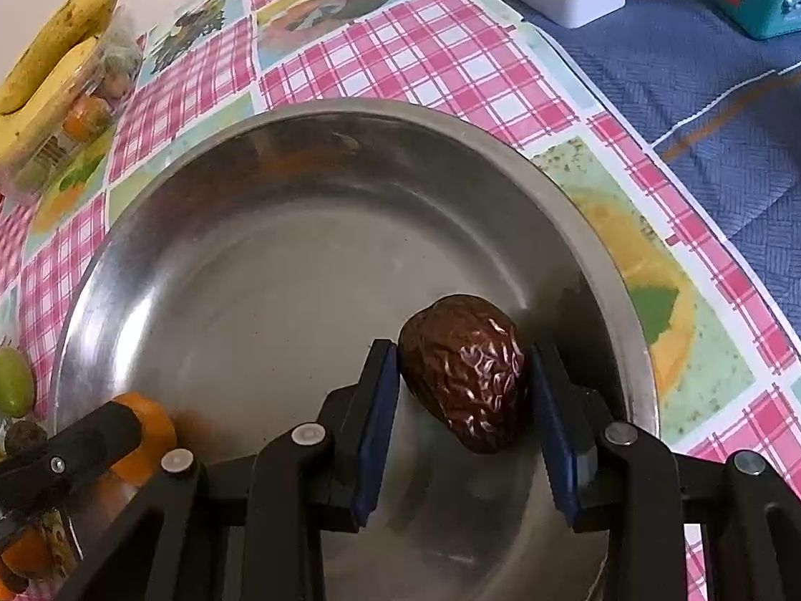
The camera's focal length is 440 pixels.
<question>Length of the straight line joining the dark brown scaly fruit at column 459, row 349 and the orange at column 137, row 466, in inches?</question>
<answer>5.2 in</answer>
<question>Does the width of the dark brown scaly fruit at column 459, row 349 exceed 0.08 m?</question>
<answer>No</answer>
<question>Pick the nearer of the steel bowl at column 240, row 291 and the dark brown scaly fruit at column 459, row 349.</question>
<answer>The dark brown scaly fruit</answer>
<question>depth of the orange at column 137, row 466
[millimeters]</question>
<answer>114 mm</answer>
